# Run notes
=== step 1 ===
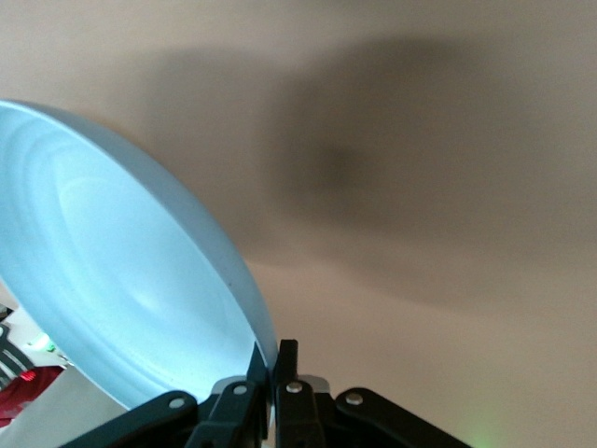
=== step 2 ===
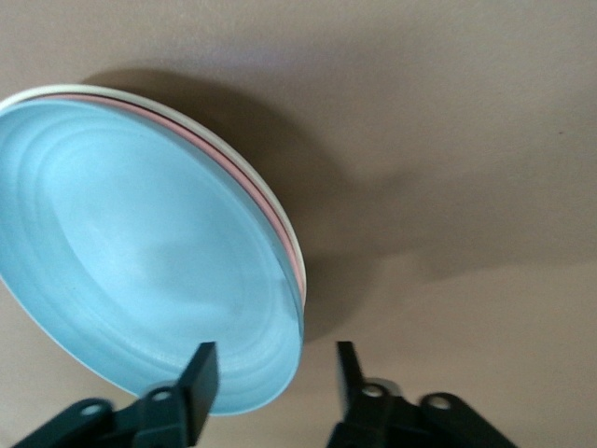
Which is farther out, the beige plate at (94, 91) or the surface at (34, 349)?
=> I think the surface at (34, 349).
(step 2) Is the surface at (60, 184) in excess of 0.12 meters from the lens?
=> yes
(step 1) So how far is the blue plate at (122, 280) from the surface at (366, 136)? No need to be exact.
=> Best guess: 0.17 meters.
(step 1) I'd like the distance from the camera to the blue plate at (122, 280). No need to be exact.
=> Roughly 0.20 meters from the viewpoint.
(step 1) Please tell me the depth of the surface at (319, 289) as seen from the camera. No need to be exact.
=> The camera is 0.36 meters from the surface at (319, 289).
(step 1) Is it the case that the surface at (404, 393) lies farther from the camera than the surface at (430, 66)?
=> yes
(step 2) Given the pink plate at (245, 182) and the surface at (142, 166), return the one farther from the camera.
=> My answer is the surface at (142, 166).
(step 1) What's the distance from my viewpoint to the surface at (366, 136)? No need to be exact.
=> 0.23 meters or so.
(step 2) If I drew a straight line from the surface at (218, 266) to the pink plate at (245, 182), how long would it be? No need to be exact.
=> Best guess: 0.08 meters.
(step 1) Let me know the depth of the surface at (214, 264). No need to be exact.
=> Looks like 0.12 meters.
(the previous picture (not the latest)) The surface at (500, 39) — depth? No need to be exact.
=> Somewhere near 0.17 meters.
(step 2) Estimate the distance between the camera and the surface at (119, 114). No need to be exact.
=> Its depth is about 0.14 meters.
